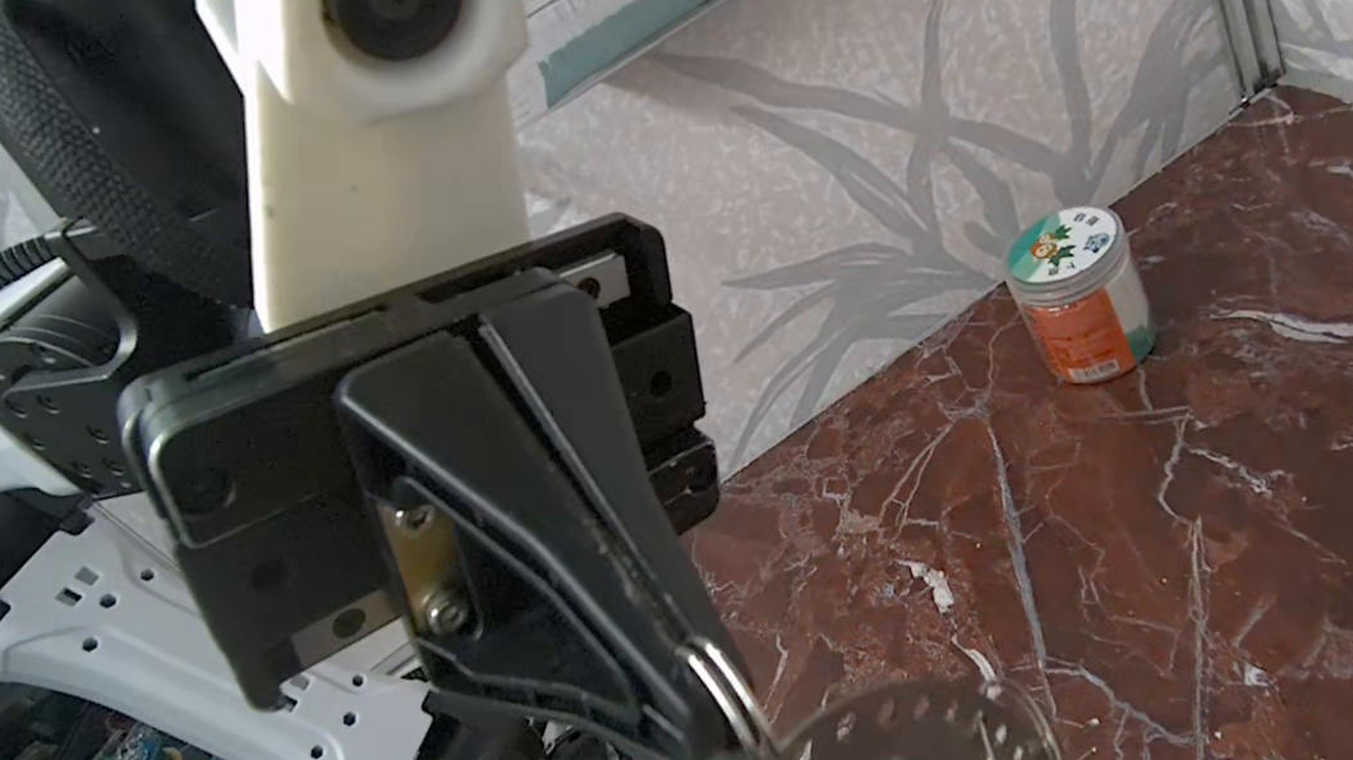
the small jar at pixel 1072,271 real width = 7.8 cm.
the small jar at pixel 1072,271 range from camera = 56.6 cm.
